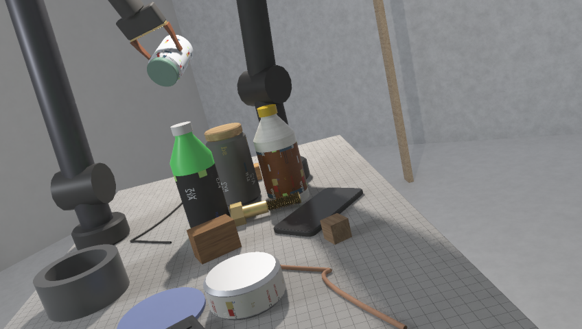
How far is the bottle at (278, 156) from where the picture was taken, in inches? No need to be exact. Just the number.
28
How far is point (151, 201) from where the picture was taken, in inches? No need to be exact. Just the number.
37
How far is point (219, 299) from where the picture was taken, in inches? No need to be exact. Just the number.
18
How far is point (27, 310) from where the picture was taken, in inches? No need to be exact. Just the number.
24
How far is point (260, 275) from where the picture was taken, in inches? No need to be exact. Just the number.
19
